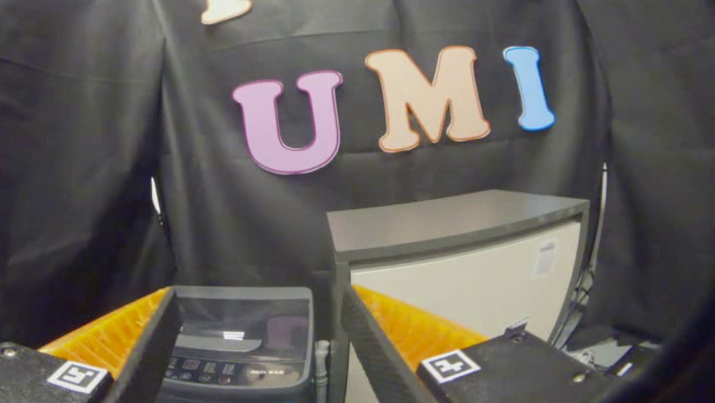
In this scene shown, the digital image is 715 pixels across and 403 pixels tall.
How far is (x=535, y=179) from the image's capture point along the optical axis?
0.96 m

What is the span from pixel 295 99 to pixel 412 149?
0.35m

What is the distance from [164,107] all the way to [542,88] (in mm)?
1153

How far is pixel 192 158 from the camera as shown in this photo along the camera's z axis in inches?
32.43

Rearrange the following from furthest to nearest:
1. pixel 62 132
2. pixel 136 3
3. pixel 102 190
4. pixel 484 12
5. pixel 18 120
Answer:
pixel 484 12 > pixel 136 3 > pixel 102 190 > pixel 62 132 > pixel 18 120

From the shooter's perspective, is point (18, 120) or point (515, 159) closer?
point (18, 120)

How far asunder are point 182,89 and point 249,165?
1.064 ft

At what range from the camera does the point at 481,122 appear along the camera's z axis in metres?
0.90

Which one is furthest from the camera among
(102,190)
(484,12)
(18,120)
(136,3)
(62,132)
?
(484,12)

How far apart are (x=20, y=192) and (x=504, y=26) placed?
4.330 feet

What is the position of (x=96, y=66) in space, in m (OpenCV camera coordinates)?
(-0.551, -0.330, 0.497)

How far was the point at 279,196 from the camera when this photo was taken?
908 millimetres

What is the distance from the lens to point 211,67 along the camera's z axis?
811 millimetres

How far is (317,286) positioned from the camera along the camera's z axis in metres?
0.95

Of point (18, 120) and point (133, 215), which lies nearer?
point (18, 120)

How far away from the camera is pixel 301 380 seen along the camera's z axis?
439 mm

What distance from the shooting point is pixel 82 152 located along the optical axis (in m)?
0.47

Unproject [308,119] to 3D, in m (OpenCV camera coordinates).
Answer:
(-0.125, -0.250, 0.854)

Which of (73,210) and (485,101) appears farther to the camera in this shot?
(485,101)

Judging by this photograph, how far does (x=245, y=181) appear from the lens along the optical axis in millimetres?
891

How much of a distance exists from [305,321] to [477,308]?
0.37 m

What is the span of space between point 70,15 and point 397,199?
0.96 m

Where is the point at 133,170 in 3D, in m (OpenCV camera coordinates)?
(-0.501, -0.070, 0.625)
